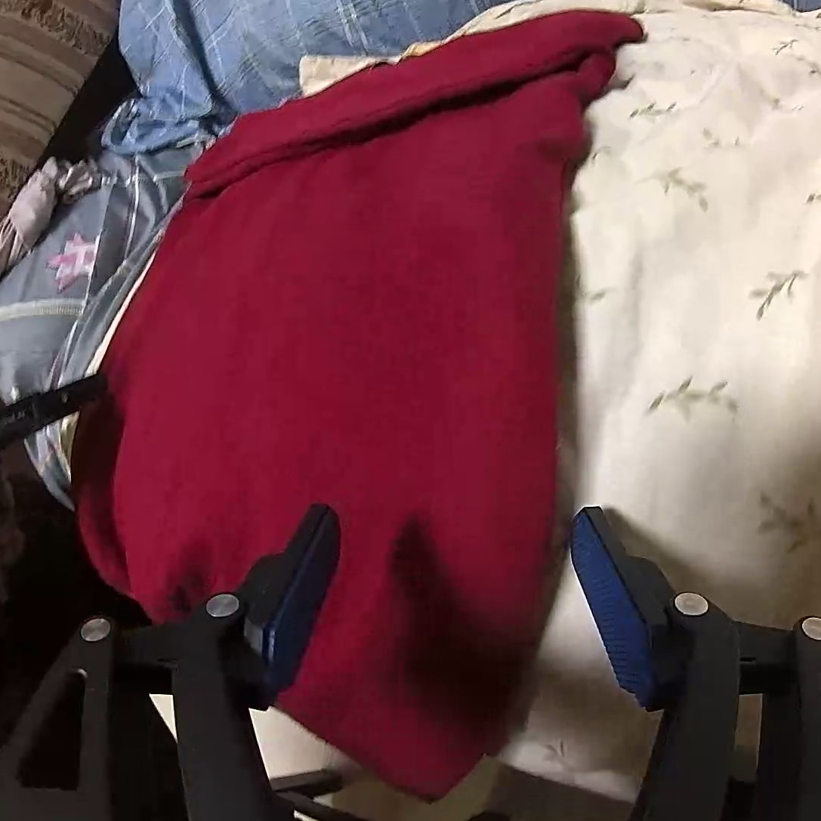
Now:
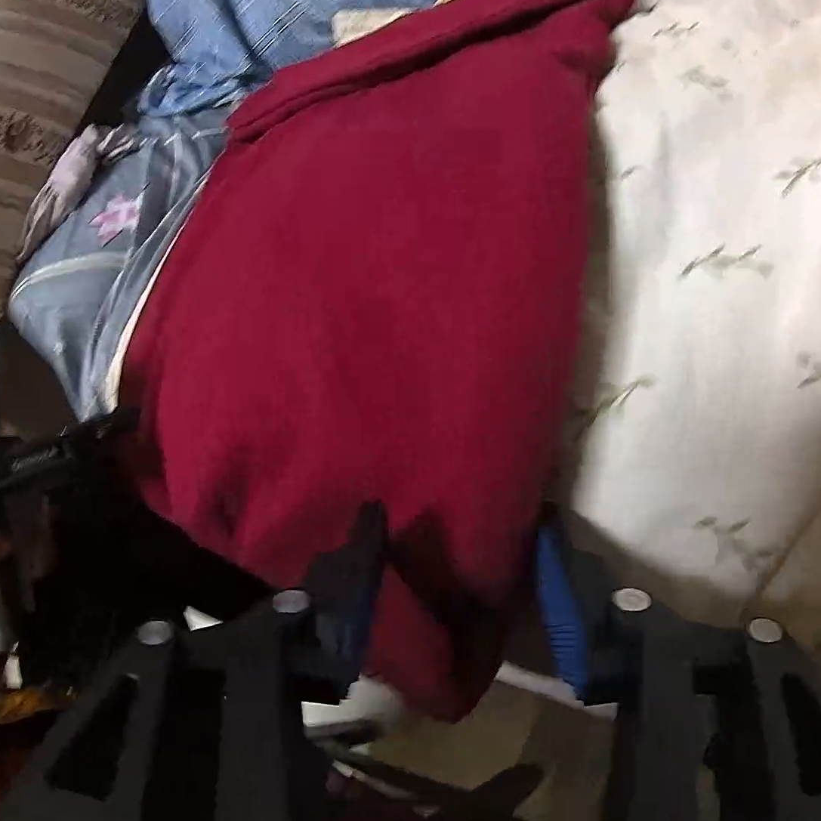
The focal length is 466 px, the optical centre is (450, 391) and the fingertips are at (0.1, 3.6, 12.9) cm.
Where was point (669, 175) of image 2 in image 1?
[641, 294]
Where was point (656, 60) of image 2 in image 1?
[632, 149]
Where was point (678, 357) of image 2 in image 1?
[643, 497]
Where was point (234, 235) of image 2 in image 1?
[190, 306]
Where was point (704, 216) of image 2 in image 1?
[673, 343]
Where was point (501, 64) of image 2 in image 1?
[470, 141]
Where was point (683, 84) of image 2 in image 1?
[663, 188]
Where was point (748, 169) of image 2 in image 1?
[723, 285]
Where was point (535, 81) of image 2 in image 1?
[506, 165]
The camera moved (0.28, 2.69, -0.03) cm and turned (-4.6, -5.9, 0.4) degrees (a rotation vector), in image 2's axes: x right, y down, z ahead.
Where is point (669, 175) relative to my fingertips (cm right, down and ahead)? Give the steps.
In image 1: (641, 294)
Lens distortion: too large to triangulate
Depth by eye ≈ 12.2 cm
Right of the camera ≈ 6.8 cm
Down from the camera ≈ -6.7 cm
Offset = (right, down, depth) - fingertips = (6.8, -6.7, 12.2) - (0.1, 3.6, 12.9) = (6.7, -10.3, -0.7) cm
Between the fingers? no
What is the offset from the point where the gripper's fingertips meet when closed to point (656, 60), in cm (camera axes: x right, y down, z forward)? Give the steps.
In image 1: (632, 149)
Lens distortion: too large to triangulate
Depth by eye ≈ 14.5 cm
Right of the camera ≈ 8.7 cm
Down from the camera ≈ -13.9 cm
Offset = (right, down, depth) - fingertips = (8.7, -13.9, 14.5) - (0.1, 3.6, 12.9) = (8.6, -17.5, 1.6) cm
Between the fingers? no
